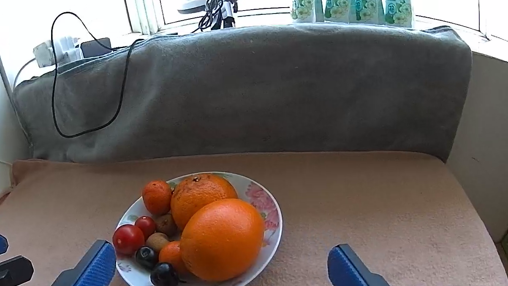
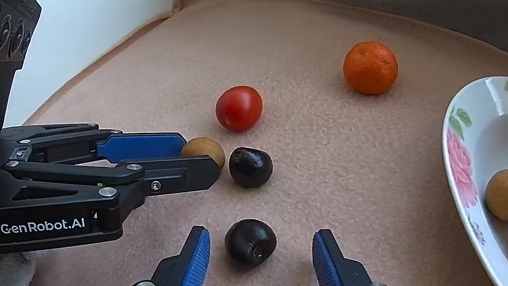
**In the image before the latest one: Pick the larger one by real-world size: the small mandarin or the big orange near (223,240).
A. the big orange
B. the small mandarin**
A. the big orange

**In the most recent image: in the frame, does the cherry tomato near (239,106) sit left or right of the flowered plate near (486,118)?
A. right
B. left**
B. left

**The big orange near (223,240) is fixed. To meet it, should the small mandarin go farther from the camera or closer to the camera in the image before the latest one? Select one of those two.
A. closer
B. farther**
A. closer

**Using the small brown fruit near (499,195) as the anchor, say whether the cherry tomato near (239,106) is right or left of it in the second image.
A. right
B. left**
B. left

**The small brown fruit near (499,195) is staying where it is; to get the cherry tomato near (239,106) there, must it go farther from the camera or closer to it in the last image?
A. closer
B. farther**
A. closer

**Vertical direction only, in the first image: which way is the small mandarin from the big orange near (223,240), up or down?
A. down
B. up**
B. up

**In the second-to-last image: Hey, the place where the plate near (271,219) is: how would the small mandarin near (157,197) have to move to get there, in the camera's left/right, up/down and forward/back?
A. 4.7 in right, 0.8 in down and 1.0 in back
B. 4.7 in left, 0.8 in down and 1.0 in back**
A. 4.7 in right, 0.8 in down and 1.0 in back

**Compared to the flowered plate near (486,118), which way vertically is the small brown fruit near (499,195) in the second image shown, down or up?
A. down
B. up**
A. down

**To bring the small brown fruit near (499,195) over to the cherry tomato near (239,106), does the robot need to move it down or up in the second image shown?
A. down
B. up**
B. up

